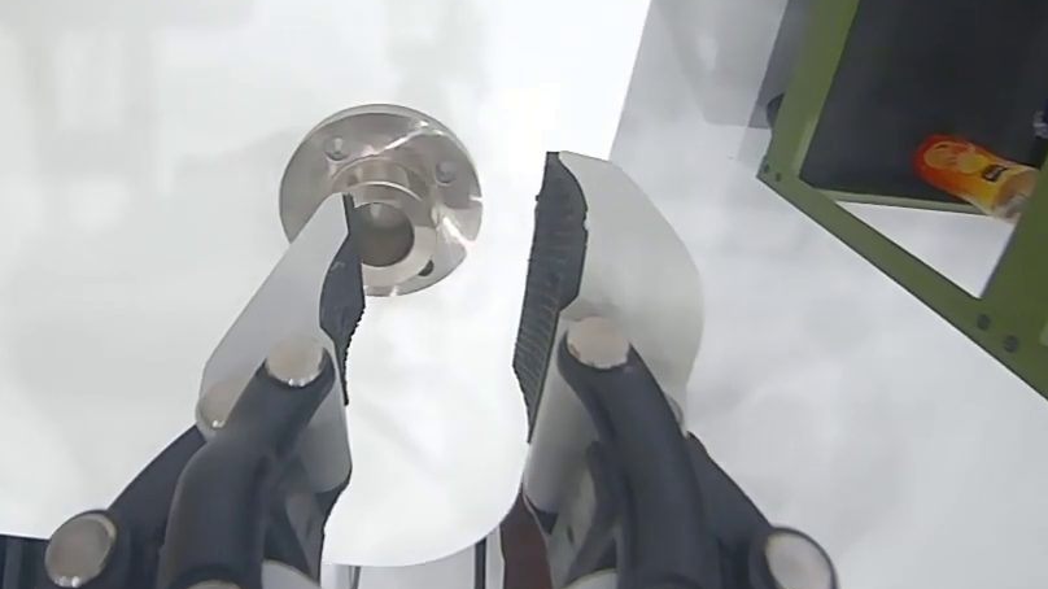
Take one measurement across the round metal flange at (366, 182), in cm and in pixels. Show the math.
True size ≈ 5.3 cm
Endpoints: (304, 139), (466, 251)
Size in the image = √((466 − 304)² + (251 − 139)²) = 197 px
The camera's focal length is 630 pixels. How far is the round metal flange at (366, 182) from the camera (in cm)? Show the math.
Depth = focal length × true size / size in the image = 630 × 5.3 / 197 = 16.9 cm
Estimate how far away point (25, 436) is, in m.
0.21
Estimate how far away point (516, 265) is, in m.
0.19
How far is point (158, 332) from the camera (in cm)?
19.5
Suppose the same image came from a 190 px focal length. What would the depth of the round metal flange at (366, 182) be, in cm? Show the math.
Depth = focal length × true size / size in the image = 190 × 5.3 / 197 = 5.1 cm
